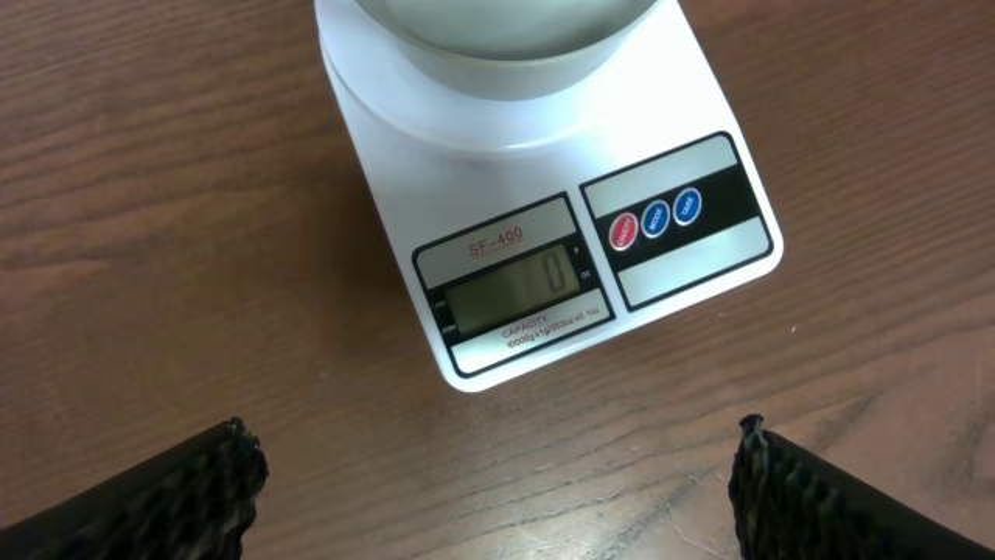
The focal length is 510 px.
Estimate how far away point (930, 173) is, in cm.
22.9
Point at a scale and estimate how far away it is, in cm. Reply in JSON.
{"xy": [576, 210], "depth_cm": 20.4}
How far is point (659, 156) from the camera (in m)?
0.207
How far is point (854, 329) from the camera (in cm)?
21.8
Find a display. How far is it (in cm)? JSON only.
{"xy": [534, 280], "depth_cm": 20.2}
